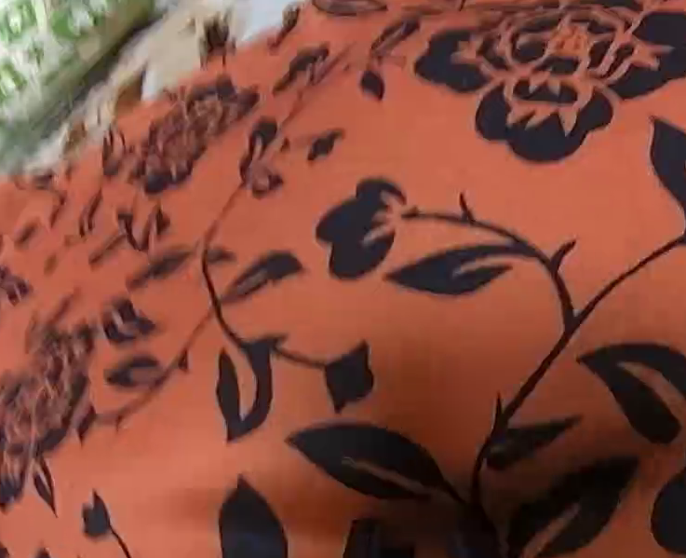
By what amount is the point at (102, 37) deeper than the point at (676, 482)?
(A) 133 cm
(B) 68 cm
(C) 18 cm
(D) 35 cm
(D)
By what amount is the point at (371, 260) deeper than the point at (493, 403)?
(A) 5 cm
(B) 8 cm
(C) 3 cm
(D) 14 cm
(C)
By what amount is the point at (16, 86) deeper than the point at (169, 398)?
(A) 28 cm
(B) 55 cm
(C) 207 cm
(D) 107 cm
(A)
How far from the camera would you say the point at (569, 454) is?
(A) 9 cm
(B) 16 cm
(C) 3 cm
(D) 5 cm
(A)
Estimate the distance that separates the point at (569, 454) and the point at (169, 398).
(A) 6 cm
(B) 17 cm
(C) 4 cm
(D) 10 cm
(D)
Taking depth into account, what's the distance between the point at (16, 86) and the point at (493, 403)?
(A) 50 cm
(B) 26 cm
(A)
